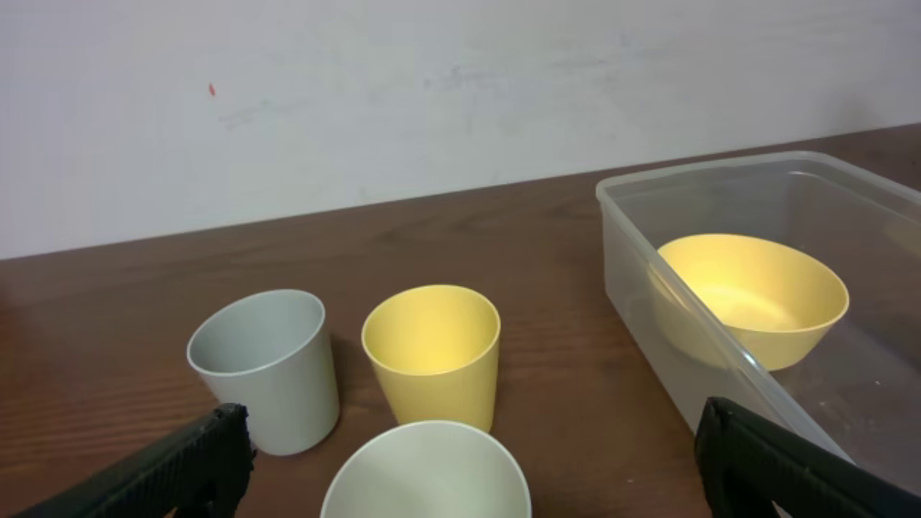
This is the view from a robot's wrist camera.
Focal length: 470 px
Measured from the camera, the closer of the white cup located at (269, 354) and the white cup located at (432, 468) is the white cup located at (432, 468).
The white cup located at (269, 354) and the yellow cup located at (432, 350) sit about 109 millimeters from each other.
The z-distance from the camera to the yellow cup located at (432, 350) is 305 millimeters.
